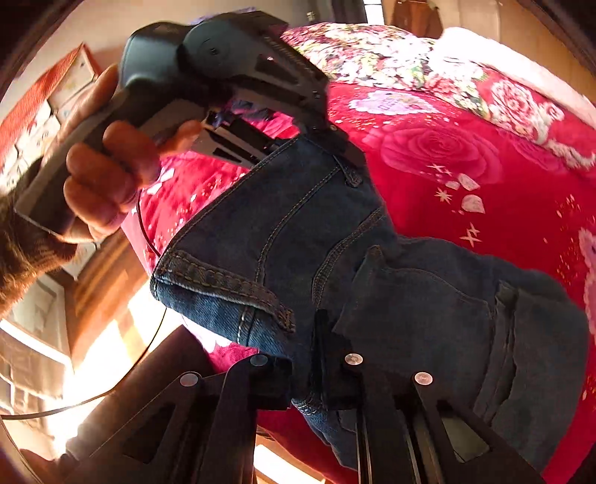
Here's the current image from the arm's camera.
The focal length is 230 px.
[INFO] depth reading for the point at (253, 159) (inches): 7.0
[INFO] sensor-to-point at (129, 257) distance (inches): 48.0
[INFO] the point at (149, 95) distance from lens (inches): 2.8
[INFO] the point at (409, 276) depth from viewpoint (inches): 7.1
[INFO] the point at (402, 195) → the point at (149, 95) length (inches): 10.9
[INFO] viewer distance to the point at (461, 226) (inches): 8.7
